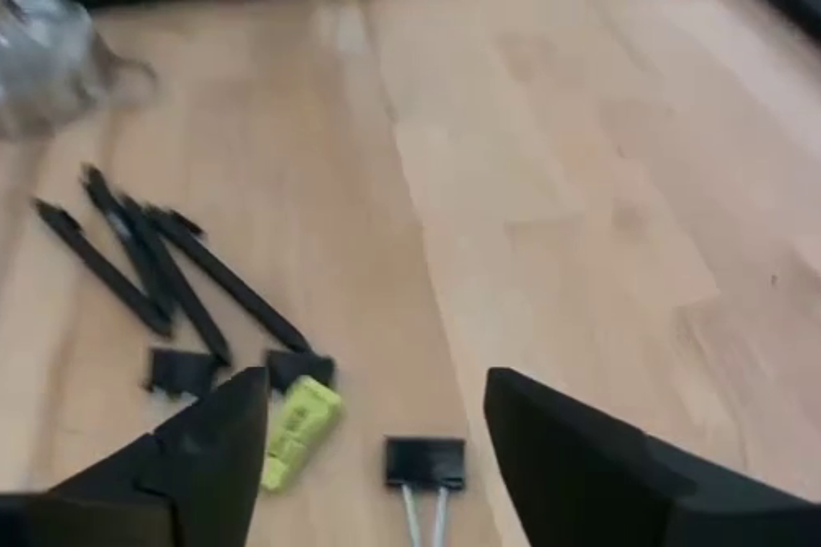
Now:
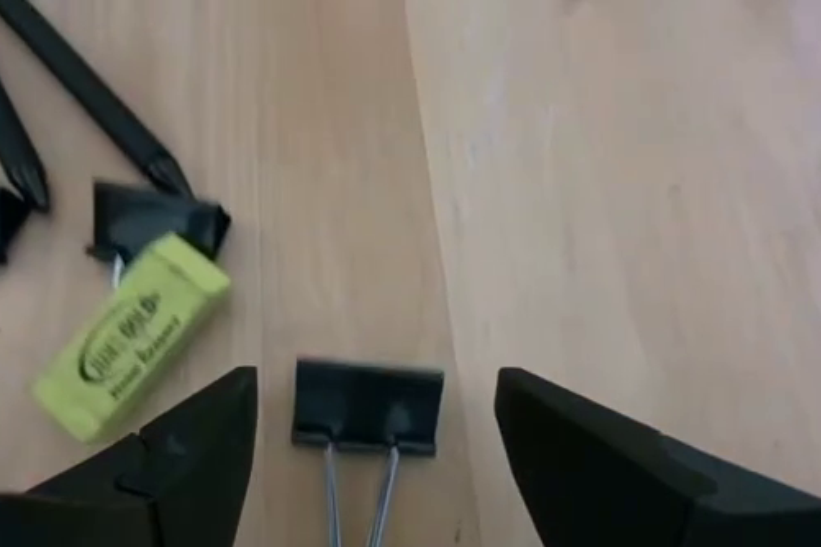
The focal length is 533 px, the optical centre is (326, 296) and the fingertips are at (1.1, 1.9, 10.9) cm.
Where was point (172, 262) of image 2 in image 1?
[311, 389]
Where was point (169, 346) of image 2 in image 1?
[312, 434]
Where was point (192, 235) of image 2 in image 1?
[317, 375]
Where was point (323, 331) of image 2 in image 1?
[395, 423]
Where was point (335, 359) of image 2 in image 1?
[403, 435]
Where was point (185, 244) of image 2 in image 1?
[314, 380]
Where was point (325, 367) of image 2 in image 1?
[398, 439]
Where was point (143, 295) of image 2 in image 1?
[296, 408]
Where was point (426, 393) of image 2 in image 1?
[455, 450]
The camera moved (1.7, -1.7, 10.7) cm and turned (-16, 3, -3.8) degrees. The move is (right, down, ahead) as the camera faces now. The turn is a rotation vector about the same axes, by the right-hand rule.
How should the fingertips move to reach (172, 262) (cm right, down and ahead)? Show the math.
Same point in image 1: (311, 389)
Lens distortion: small
Corrected for the turn = (311, 389) rotated by (16, -3, 3.8) degrees = (282, 237)
Disparity in x = 282 − 172 = 110 px
Pixels from centre = 282 − 326 = -44 px
Depth = (focal length × move right − pixels from centre × move ahead) / disparity = (533 × 1.7 − (-44) × 10.7) / 110 = (906.1 − (-470.8)) / 110 = 1376.9 / 110 = 12.5 cm
Right of the camera = (x − centre x) × depth / focal length = (172 − 326) × 12.5 / 533 = -3.6 cm
Down from the camera = (y − centre y) × depth / focal length = (262 − 296) × 12.5 / 533 = -0.8 cm
From the fingertips = (right, down, depth) − fingertips = (-3.6, -0.8, 12.5) − (1.1, 1.9, 10.9) = (-4.7, -2.7, 1.6) cm
If I closed now, would that point be between the fingertips? no
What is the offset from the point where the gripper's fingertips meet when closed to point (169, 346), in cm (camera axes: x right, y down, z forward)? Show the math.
Same point in image 1: (312, 434)
Lens distortion: small
Corrected for the turn = (312, 434) rotated by (16, -3, 3.8) degrees = (281, 280)
Disparity in x = 281 − 169 = 112 px
Pixels from centre = 281 − 326 = -45 px
Depth = (focal length × move right − pixels from centre × move ahead) / disparity = (533 × 1.7 − (-45) × 10.7) / 112 = (906.1 − (-481.5)) / 112 = 1387.6 / 112 = 12.4 cm
Right of the camera = (x − centre x) × depth / focal length = (169 − 326) × 12.4 / 533 = -3.7 cm
Down from the camera = (y − centre y) × depth / focal length = (346 − 296) × 12.4 / 533 = 1.2 cm
From the fingertips = (right, down, depth) − fingertips = (-3.7, 1.2, 12.4) − (1.1, 1.9, 10.9) = (-4.8, -0.7, 1.5) cm
If I closed now, would that point be between the fingertips? no
